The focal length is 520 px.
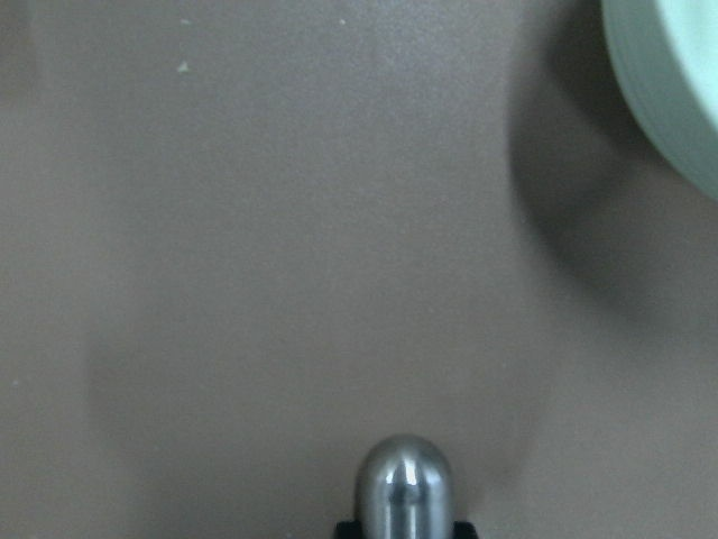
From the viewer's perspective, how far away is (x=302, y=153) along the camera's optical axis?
0.491 feet

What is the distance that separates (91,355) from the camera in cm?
14.9

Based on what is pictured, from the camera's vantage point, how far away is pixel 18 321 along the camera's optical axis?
0.148 m

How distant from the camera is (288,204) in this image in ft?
0.492

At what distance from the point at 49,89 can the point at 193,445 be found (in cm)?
11.0

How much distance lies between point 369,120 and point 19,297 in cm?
11.2

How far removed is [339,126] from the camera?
0.150 m

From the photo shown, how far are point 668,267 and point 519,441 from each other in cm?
6.8

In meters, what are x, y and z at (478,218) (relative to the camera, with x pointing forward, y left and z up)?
(0.152, -0.035, 0.014)

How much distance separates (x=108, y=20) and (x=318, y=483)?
0.146m

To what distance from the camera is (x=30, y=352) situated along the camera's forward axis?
14.8 cm

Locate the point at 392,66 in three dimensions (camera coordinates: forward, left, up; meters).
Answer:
(0.150, -0.009, 0.058)

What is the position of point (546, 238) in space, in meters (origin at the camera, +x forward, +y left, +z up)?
(0.153, -0.055, 0.009)

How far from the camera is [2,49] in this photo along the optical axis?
0.478 ft

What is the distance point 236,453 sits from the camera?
0.151 metres

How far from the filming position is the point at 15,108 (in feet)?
0.480

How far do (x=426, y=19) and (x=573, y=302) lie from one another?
0.093 meters

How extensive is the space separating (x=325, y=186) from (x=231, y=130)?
31mm
